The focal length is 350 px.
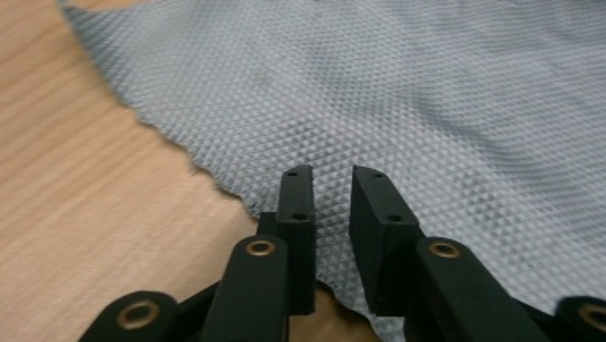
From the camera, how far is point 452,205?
0.377 ft

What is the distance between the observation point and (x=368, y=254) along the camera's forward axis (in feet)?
0.271

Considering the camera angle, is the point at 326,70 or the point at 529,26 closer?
the point at 326,70

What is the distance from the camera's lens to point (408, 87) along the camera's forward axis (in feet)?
0.475

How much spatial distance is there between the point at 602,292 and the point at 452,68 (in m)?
0.103

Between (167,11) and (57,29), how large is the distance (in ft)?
0.150

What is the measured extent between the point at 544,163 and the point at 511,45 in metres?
0.075

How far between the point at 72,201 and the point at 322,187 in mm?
85

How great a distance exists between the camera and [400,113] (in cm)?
13.5

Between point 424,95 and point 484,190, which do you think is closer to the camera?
point 484,190

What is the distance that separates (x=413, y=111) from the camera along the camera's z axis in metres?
0.137

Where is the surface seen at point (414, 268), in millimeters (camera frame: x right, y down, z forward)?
(23, 20, 72)

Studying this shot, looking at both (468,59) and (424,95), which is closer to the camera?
(424,95)

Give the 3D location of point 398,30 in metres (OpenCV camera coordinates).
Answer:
(0.046, -0.067, 0.166)

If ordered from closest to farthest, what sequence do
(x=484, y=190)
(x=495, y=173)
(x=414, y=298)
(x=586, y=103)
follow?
1. (x=414, y=298)
2. (x=484, y=190)
3. (x=495, y=173)
4. (x=586, y=103)

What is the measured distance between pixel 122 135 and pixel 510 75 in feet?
0.556

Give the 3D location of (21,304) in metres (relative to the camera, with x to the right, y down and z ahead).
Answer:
(-0.085, 0.040, 0.101)

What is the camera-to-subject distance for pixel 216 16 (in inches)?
5.95

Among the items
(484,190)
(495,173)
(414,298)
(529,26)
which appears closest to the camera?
(414,298)

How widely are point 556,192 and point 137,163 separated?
15.9 cm

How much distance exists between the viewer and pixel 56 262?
107mm

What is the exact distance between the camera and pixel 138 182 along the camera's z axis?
4.77 inches

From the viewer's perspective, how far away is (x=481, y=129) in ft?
0.470
